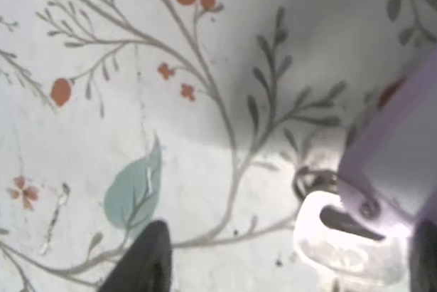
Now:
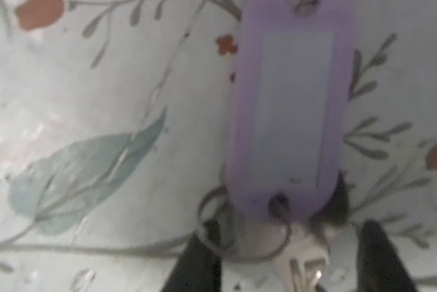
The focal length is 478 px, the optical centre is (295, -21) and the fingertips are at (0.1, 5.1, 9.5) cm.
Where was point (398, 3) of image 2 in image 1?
out of view
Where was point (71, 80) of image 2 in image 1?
[96, 130]
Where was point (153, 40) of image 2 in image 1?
[123, 86]
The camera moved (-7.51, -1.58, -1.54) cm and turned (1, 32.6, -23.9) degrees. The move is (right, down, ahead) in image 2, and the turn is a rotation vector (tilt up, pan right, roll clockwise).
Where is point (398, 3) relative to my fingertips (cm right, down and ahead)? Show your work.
Same point in image 1: out of view, so can't triangulate
Estimated depth ≈ 9.4 cm
Right of the camera = (x - centre x) * depth / focal length = (398 - 295) * 9.4 / 478 = 2.0 cm
Down from the camera = (y - centre y) * depth / focal length = (3 - (-21)) * 9.4 / 478 = 0.5 cm
Offset = (right, down, depth) - fingertips = (2.0, 0.5, 9.4) - (0.1, 5.1, 9.5) = (1.9, -4.6, -0.1) cm
Would closing now pinch that exact spot? no
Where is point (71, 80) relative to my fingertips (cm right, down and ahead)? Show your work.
Same point in image 1: (96, 130)
Lens distortion: small
With the camera's turn undone = (96, 130) rotated by (-1, -32.6, 23.9) degrees = (-489, 4)
Disparity in x = -489 - 71 = -560 px
Pixels from centre = -489 - 295 = -784 px
Depth = (focal length * move right - pixels from centre * move ahead) / disparity = (478 * (-7.51) - (-784) * (-1.54)) / (-560) = (-3589.78 - 1207.36) / (-560) = -4797.14 / (-560) = 8.6 cm
Right of the camera = (x - centre x) * depth / focal length = (71 - 295) * 8.6 / 478 = -4.0 cm
Down from the camera = (y - centre y) * depth / focal length = (80 - (-21)) * 8.6 / 478 = 1.8 cm
Offset = (right, down, depth) - fingertips = (-4.0, 1.8, 8.6) - (0.1, 5.1, 9.5) = (-4.1, -3.3, -0.9) cm
Would closing now pinch that exact spot? no
